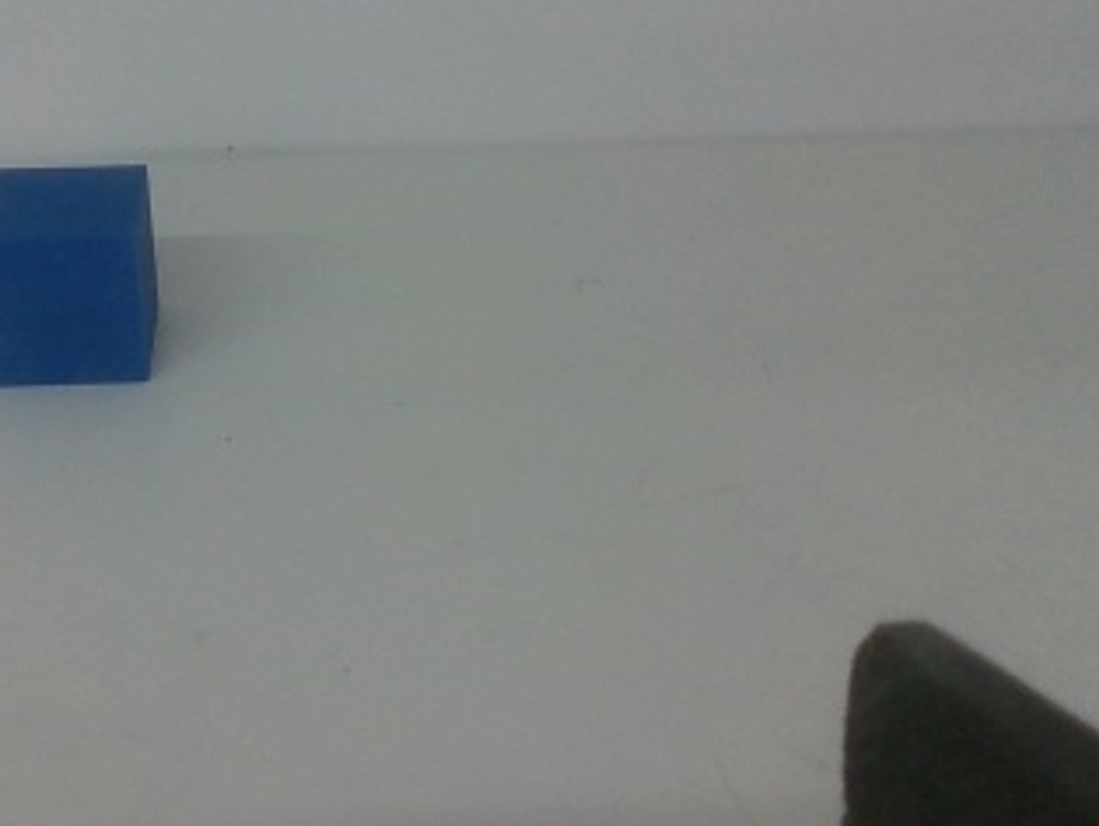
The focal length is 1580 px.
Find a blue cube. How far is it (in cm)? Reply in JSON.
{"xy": [68, 274], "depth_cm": 47.2}
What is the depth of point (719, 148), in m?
0.641
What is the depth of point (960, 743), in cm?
9.9
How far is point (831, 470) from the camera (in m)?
0.438
